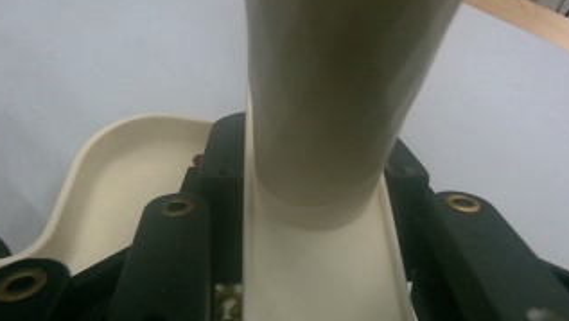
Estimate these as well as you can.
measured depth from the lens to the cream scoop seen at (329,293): 70 mm.
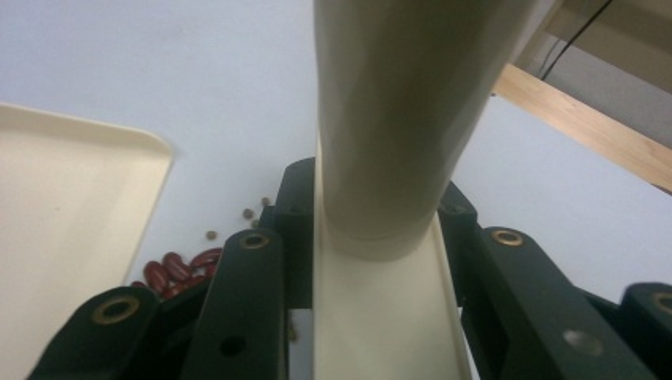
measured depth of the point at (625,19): 1012 mm.
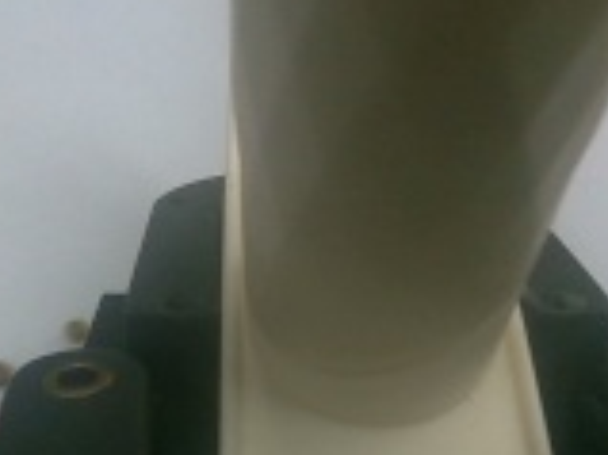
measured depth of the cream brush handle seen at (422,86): 52 mm.
